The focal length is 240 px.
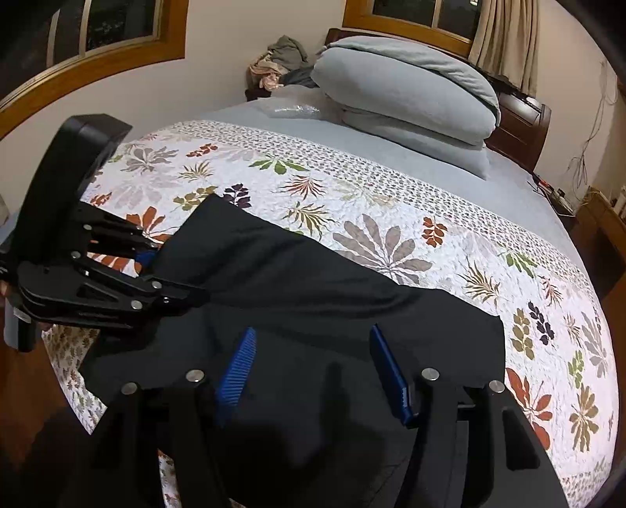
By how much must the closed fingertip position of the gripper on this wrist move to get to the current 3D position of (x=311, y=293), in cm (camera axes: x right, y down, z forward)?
(-0.2, -1.6, 5.3)

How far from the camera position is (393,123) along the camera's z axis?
2.374ft

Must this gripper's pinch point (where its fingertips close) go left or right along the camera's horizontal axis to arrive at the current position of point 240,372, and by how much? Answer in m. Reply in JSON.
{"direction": "left", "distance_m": 0.030}

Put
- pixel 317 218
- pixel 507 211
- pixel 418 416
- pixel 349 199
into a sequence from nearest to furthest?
pixel 418 416 < pixel 317 218 < pixel 349 199 < pixel 507 211

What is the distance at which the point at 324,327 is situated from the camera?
16.9cm

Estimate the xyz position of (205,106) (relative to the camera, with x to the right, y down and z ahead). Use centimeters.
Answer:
(-74.9, -111.0, 127.4)

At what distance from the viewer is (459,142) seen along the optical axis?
0.659 meters

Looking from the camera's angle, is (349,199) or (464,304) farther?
(349,199)

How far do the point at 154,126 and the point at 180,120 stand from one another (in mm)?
212

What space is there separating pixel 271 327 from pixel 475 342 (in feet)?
0.574

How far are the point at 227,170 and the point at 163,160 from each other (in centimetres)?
19.6

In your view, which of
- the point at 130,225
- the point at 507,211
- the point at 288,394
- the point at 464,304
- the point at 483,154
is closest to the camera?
the point at 288,394

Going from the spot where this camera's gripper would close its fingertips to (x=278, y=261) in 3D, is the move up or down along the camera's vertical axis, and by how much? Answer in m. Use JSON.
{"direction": "up", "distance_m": 0.041}

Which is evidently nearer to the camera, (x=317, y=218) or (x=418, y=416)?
(x=418, y=416)

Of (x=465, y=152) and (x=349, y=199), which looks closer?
(x=349, y=199)

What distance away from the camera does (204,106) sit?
126.5 centimetres

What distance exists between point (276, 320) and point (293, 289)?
0.027 meters

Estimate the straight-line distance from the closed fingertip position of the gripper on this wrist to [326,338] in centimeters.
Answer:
3.9

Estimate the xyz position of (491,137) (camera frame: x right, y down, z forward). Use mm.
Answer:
(1260, -913, 1159)

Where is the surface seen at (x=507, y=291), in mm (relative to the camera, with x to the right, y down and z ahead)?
(340, 44, 316)

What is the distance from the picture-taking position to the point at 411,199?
50.7 centimetres

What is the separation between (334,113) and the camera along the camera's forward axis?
0.843 metres

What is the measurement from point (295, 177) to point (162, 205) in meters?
0.280

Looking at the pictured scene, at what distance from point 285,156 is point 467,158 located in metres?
0.653

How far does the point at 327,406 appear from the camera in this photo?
13.2cm

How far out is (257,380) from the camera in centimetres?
14.0

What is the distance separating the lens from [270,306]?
0.179 meters
